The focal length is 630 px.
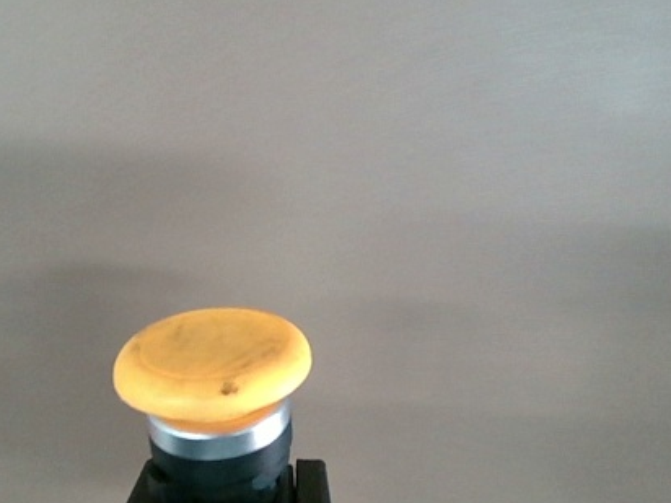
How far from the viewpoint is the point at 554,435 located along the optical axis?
9.40 inches

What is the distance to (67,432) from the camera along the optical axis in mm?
220

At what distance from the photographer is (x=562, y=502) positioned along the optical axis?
246 mm

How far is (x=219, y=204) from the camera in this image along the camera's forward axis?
207 mm

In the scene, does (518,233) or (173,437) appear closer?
(173,437)

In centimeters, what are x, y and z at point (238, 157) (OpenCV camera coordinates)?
(-3.2, -3.1, 20.4)

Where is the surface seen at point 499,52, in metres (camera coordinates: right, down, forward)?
(0.051, -0.063, 0.206)

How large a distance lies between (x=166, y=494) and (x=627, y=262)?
175 millimetres

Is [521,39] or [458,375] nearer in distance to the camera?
[521,39]

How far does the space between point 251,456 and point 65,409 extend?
127 millimetres

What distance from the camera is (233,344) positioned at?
0.129 meters

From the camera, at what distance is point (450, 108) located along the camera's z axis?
0.208 meters

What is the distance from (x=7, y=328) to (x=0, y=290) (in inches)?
0.54

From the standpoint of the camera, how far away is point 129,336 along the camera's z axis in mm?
214

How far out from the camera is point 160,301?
213 millimetres

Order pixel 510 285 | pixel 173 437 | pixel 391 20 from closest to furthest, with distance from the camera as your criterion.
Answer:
1. pixel 173 437
2. pixel 391 20
3. pixel 510 285

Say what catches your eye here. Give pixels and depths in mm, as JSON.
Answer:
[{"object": "orange-capped button", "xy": [215, 368], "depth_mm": 120}]

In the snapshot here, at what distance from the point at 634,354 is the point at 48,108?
0.218 m
